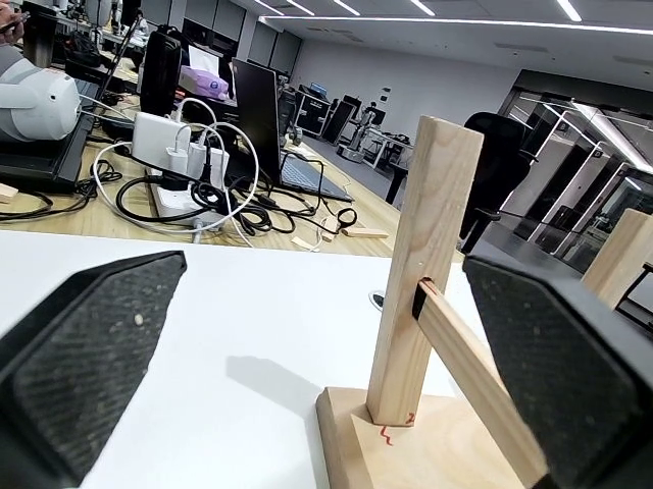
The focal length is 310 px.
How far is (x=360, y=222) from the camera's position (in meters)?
0.797

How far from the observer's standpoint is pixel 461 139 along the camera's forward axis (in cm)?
16.7

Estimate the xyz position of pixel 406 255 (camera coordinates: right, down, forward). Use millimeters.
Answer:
(49, 1, 185)

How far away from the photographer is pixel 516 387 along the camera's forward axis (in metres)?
0.069

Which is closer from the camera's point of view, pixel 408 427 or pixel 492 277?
pixel 492 277

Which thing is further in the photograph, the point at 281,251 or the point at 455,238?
the point at 281,251

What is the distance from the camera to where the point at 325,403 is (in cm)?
24.7

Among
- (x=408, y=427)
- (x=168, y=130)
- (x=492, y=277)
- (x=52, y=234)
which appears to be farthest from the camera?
(x=168, y=130)

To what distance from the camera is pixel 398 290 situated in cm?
19.1

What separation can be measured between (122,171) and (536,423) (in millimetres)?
622

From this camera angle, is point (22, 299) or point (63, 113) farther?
point (63, 113)

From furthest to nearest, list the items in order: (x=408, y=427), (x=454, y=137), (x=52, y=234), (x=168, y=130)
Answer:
(x=168, y=130)
(x=52, y=234)
(x=408, y=427)
(x=454, y=137)

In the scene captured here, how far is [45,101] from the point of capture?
37.8cm

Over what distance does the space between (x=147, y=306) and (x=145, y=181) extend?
479 mm

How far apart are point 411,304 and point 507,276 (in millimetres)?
125

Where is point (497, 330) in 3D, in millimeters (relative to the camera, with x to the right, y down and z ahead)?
(43, 19, 78)

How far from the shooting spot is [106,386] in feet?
0.198

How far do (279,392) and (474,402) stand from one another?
0.175 m

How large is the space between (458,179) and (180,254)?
0.496 feet

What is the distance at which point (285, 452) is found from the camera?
22.1 cm

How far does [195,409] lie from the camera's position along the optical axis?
0.227 metres

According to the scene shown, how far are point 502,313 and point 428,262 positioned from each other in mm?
115

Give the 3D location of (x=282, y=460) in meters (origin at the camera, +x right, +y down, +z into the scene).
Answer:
(-0.030, 0.145, 0.216)
